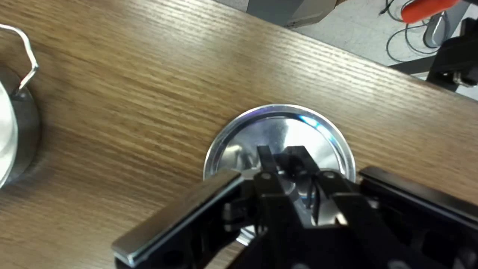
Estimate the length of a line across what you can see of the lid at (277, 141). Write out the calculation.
Real size ~ 8.6 cm
Edges: (213, 141), (347, 143)
Size in pixels = sqrt((347 - 213)**2 + (143 - 141)**2) = 134 px
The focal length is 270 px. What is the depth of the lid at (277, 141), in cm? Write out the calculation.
Depth = focal length * real size / size in pixels = 270 * 8.6 / 134 = 17.3 cm
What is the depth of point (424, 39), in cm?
86.2
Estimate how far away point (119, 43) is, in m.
0.17
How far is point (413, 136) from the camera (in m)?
0.18
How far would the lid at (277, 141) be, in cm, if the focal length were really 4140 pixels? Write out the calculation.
Depth = focal length * real size / size in pixels = 4140 * 8.6 / 134 = 265.7 cm
